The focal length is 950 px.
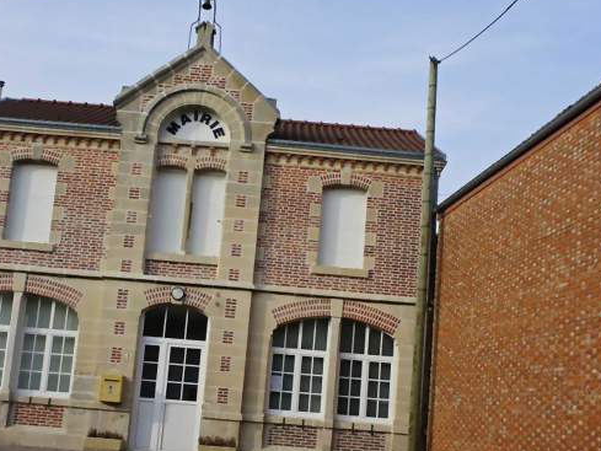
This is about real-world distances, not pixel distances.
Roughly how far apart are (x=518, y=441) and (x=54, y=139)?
34.9 ft

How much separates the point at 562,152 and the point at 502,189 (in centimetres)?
231

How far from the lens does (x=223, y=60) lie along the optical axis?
18.5 m

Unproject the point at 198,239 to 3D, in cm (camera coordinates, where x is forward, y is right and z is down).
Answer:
(1811, -194, 26)

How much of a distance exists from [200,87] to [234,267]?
3536mm

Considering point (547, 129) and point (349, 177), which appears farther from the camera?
point (349, 177)

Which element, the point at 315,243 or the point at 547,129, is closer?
the point at 547,129

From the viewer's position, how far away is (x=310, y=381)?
58.4ft

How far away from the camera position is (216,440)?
17.2m

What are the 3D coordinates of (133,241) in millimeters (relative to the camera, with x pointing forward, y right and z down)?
(17859, -3139, 300)

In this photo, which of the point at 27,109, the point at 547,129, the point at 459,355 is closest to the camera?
the point at 547,129

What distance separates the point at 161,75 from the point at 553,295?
959 cm

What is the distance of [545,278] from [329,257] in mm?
6583

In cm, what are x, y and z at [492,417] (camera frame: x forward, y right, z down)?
(1360, 275, 275)

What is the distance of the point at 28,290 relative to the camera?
17.8 meters

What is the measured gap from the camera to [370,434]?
17.6m

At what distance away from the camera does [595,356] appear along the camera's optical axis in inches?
413

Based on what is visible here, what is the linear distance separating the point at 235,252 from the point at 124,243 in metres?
2.08

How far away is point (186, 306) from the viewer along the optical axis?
17847mm

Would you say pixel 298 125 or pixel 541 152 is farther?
pixel 298 125

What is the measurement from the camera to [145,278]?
697 inches

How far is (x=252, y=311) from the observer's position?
58.3 ft

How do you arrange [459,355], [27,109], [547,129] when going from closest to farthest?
[547,129] < [459,355] < [27,109]
